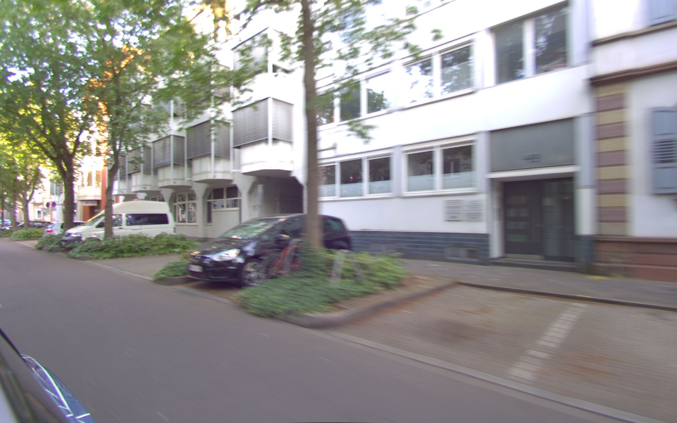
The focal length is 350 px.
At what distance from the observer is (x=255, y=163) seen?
1527 centimetres

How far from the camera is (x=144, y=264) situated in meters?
12.2

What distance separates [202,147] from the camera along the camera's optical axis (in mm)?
18297

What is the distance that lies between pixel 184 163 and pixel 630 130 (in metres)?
18.9

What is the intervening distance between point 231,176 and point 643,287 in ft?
54.5

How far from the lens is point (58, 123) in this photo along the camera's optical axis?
54.9 ft

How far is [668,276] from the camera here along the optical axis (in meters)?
7.30

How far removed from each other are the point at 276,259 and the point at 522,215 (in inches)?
297

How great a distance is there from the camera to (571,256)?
9.39 m

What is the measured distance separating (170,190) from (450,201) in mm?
19447

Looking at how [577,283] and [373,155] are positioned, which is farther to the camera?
[373,155]

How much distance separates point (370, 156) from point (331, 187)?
2216 millimetres

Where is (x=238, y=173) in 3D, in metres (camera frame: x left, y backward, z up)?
(4.94, -18.27, 1.86)

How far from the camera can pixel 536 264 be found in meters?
9.05

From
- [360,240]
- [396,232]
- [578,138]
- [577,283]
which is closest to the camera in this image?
[577,283]

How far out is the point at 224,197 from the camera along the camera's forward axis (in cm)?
1970

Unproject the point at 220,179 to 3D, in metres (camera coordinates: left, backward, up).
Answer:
(5.79, -18.10, 1.53)

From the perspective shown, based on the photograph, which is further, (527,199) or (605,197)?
(527,199)

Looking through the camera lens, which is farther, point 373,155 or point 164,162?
point 164,162

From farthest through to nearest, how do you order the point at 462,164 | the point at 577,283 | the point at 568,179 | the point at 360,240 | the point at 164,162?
the point at 164,162
the point at 462,164
the point at 360,240
the point at 568,179
the point at 577,283

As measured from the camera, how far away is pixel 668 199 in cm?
735

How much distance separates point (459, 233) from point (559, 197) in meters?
2.75

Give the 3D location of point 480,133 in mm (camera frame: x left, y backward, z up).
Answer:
(-4157, -9945, 2116)
